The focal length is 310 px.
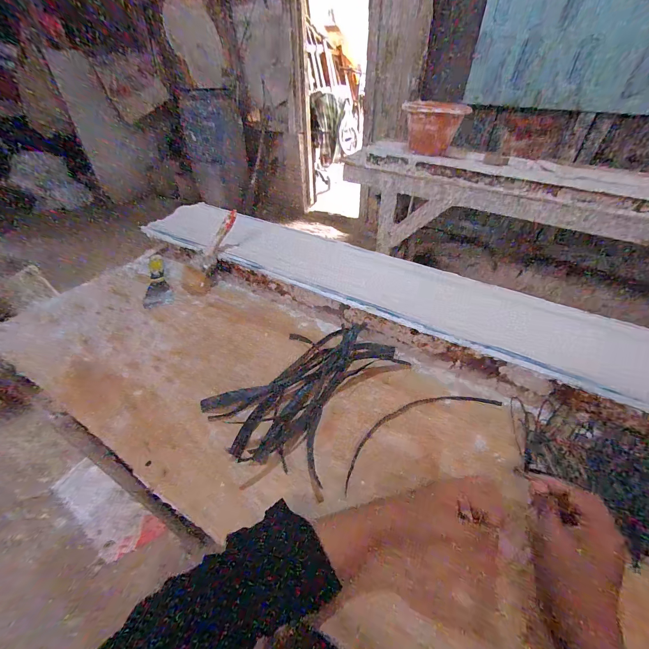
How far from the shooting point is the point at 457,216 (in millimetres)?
1281

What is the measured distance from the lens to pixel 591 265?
1127mm

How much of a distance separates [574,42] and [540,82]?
181mm

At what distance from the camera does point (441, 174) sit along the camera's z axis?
1251mm

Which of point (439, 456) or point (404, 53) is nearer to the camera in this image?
point (439, 456)

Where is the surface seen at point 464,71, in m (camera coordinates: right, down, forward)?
(0.802, -1.449, 1.749)

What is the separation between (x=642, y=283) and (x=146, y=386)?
4.772 feet

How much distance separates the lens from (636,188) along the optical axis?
3.378 ft

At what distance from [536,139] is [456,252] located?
567 mm

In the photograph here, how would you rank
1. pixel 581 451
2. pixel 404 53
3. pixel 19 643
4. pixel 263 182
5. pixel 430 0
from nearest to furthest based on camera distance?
pixel 19 643
pixel 581 451
pixel 430 0
pixel 404 53
pixel 263 182

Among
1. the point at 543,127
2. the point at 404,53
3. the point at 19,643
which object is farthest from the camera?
the point at 404,53

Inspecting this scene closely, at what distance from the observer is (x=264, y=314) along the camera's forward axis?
24.23 inches

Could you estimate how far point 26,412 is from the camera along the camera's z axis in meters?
0.433

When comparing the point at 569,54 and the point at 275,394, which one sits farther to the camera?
the point at 569,54

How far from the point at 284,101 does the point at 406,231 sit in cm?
169.9

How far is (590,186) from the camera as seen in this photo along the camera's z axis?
1119mm

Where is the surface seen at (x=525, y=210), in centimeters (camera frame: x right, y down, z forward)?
(77.3, -43.9, 117.2)

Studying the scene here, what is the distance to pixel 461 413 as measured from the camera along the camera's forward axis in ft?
1.488

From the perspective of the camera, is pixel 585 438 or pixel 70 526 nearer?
pixel 70 526

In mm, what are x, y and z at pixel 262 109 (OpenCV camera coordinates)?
(-492, -1698, 2414)

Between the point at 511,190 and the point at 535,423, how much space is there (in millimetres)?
1055

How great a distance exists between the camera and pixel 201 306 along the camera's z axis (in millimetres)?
642

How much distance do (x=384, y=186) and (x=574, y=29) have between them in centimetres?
127.1
